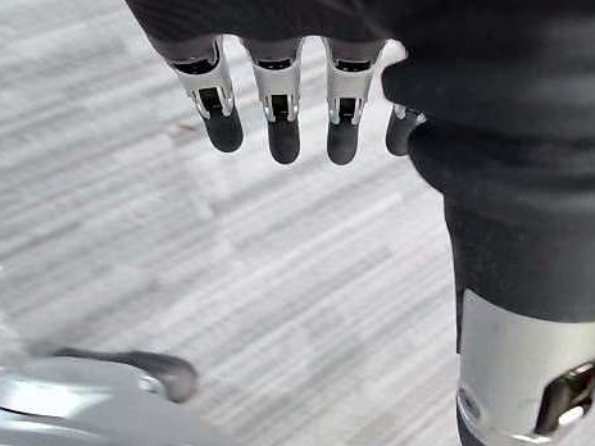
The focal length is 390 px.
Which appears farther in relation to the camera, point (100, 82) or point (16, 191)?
point (100, 82)

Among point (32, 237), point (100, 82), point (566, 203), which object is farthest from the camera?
point (100, 82)

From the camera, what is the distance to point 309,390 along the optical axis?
1.861 feet

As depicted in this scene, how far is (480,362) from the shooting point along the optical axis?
0.074 m

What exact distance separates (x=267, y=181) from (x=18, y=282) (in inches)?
14.07

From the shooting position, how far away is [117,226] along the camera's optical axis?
0.561 metres

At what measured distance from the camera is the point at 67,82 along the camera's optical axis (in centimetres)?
59.4

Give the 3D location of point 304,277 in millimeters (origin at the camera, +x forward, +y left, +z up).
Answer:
(606, -12, -87)

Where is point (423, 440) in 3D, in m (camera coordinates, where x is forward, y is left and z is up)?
(0.593, -0.205, -0.353)

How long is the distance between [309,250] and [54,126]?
15.69 inches

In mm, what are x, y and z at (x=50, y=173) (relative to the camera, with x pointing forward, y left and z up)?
(559, 333, 65)

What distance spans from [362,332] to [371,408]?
118 millimetres

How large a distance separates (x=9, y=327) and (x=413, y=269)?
1.913ft

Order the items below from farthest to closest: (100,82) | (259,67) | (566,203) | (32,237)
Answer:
(100,82) > (32,237) > (259,67) > (566,203)

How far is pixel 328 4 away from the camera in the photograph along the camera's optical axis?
0.070 m

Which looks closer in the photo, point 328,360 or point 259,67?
point 259,67

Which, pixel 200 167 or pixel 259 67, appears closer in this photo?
pixel 259 67

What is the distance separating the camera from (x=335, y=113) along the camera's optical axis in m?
0.179

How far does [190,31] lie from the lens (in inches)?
3.59

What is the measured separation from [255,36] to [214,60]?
0.051m

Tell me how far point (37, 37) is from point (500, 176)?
0.720 meters

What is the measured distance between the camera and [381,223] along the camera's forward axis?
25.93 inches

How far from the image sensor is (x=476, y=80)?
0.168 ft
